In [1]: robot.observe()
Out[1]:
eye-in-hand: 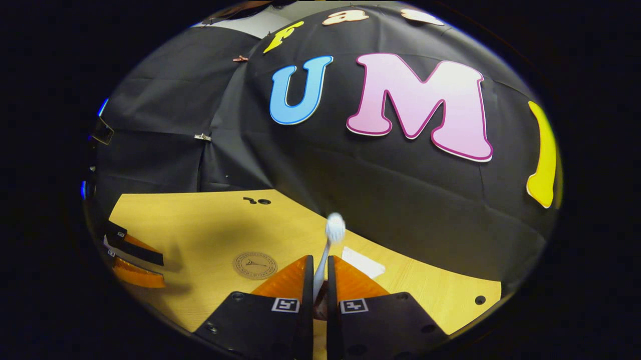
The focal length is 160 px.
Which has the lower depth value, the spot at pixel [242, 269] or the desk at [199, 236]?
spot at pixel [242, 269]
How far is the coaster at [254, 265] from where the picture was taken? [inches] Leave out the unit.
10.1
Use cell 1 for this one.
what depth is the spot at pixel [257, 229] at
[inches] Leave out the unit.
15.9
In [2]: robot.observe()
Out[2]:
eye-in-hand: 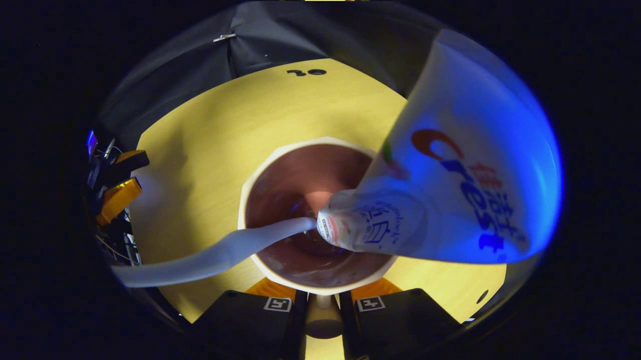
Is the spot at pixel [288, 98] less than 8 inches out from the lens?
No.
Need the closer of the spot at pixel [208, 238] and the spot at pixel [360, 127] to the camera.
spot at pixel [208, 238]
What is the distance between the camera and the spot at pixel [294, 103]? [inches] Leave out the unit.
11.2
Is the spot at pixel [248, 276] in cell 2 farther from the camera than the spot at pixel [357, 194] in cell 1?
No.
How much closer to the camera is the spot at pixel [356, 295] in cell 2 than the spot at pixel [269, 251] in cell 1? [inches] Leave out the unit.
9.8
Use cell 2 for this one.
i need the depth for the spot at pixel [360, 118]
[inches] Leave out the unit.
10.5
